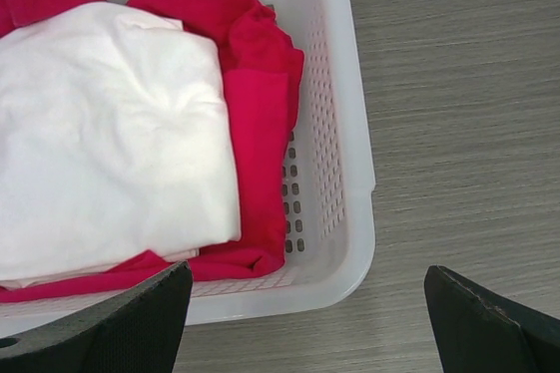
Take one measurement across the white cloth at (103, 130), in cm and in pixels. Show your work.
Actual size ≈ 18.5 cm
Edge pixels: (86, 5), (122, 261)
Apparent size = √((122 - 86)² + (261 - 5)²) = 259 px
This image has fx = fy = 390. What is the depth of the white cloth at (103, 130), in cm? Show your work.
Depth = focal length · actual size / apparent size = 390 · 18.5 / 259 = 27.9 cm
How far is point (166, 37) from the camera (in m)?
0.281
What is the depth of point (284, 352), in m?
0.299
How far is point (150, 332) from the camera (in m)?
0.111
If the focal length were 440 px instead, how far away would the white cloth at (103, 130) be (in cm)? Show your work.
Depth = focal length · actual size / apparent size = 440 · 18.5 / 259 = 31.4 cm
